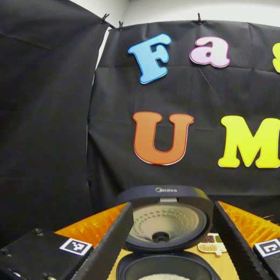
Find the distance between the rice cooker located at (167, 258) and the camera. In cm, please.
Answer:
30.7 cm
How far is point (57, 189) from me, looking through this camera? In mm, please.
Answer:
799 mm
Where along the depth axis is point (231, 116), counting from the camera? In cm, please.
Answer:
77.4 cm
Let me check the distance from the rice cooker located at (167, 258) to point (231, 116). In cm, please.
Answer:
77.2 cm
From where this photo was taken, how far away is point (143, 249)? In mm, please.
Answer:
319 mm
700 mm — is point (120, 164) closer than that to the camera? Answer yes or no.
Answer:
no
